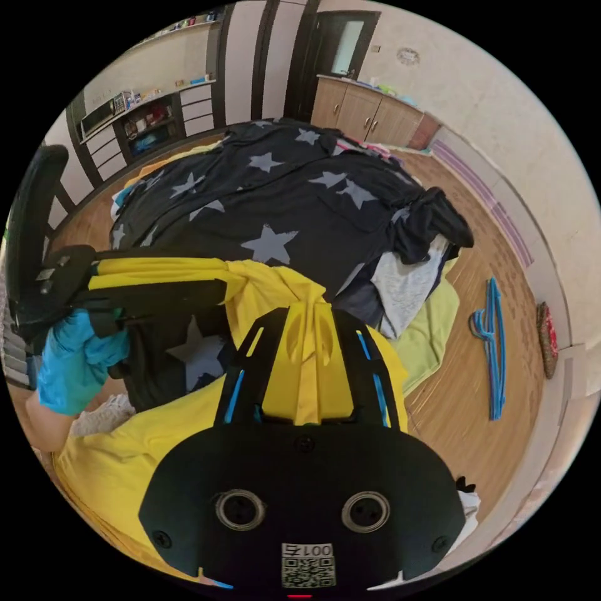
Please tell me the depth of the spot at pixel column 439, row 411 as seen from the camera. Measure in cm. Just the number. -> 24.5
Relative to the camera, is the spot at pixel column 283, row 198 farther off than the spot at pixel column 229, row 255? (yes/no) -> Yes.
What distance separates the spot at pixel column 210, row 243 from the camera? Measure in cm. Just the number. -> 21.0
depth from camera for the spot at pixel column 227, row 174
Measure in cm. Just the number. -> 27.4
How far is the spot at pixel column 357, row 267 from where the picture was taken? Measure in cm. Just the number. -> 22.8
How far is the spot at pixel column 227, row 174 from the spot at pixel column 430, row 375? Measure in cm. Just the number. -> 54.1
What's the depth to the spot at pixel column 430, row 375? Measure in cm. Just the number. -> 25.2
